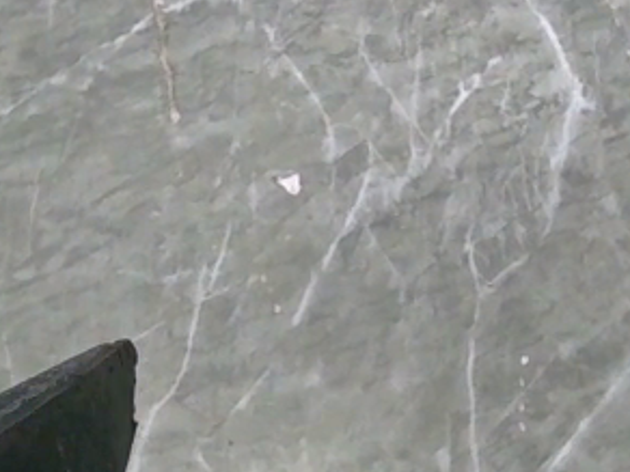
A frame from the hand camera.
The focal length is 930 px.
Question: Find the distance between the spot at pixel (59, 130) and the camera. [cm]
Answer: about 46.8 centimetres

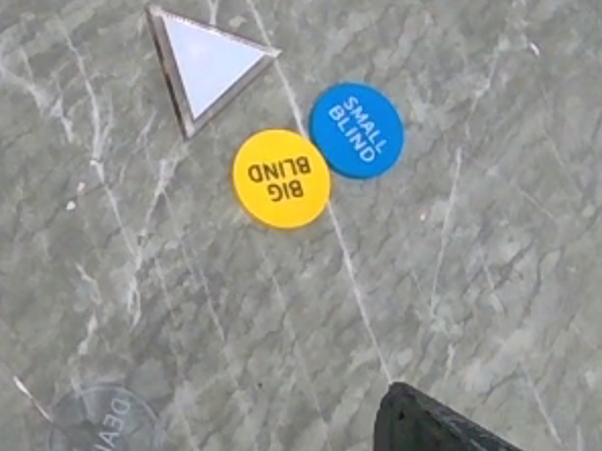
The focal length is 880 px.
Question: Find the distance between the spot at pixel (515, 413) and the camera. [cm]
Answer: about 45.4 centimetres

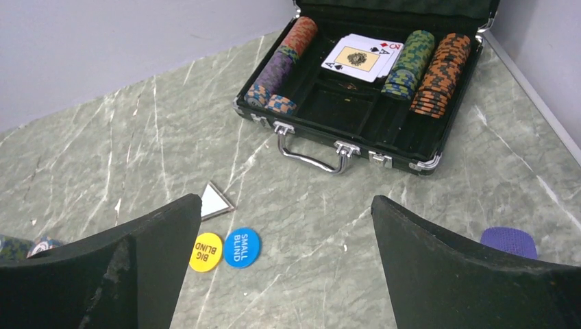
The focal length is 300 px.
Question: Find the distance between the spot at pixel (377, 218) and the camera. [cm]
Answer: about 14.0 centimetres

